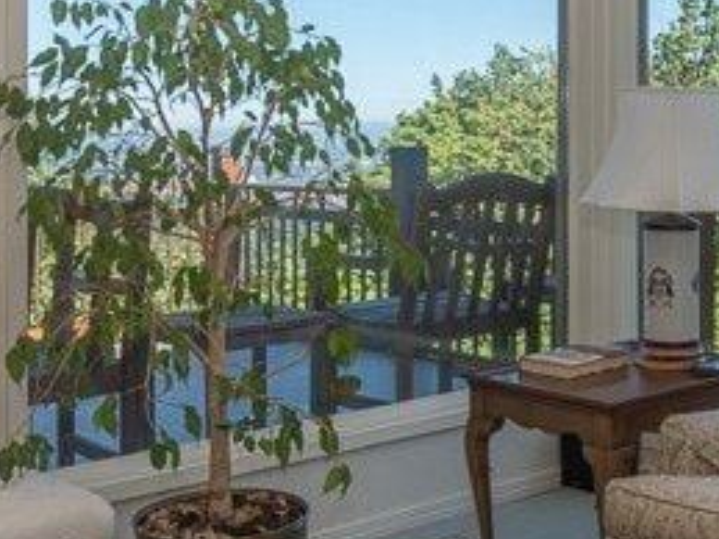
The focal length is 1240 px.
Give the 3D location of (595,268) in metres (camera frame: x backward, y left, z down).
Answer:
(-4.24, -0.82, 0.00)

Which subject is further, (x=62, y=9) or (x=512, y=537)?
(x=512, y=537)

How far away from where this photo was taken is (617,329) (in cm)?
428

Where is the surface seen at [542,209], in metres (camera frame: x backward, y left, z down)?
(-4.20, -0.63, -0.20)

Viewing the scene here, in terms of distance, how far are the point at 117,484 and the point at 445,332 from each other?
117 centimetres

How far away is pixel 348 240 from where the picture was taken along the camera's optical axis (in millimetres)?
3616

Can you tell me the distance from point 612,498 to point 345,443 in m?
1.27

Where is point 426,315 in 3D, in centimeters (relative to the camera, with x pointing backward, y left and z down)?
(-395, -21, 14)

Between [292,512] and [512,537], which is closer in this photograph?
[292,512]

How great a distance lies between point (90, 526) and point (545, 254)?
7.13ft

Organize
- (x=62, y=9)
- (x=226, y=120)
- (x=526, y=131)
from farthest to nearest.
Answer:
(x=526, y=131) → (x=226, y=120) → (x=62, y=9)

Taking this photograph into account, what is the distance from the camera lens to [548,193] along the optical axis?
13.8ft

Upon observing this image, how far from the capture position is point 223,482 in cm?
284

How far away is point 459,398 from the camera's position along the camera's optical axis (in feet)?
13.1

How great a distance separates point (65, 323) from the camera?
3146 millimetres

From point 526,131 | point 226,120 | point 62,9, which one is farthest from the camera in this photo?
point 526,131

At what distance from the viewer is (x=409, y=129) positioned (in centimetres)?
383

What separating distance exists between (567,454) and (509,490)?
0.26 meters

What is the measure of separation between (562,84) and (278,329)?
1368mm

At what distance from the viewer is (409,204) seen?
386cm

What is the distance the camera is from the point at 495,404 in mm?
3049

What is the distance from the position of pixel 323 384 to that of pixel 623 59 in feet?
4.98

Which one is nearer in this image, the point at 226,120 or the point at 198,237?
the point at 198,237
